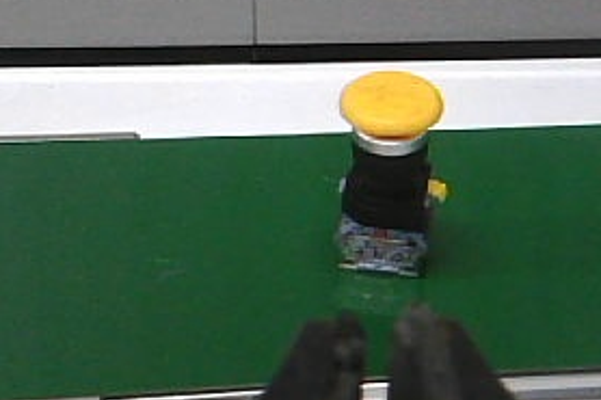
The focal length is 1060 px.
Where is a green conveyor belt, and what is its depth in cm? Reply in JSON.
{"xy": [96, 267], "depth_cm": 41.2}
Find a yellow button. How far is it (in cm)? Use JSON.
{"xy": [388, 104], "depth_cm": 38.7}
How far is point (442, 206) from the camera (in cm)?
44.9
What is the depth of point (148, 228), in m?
0.43
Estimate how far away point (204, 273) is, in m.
0.41
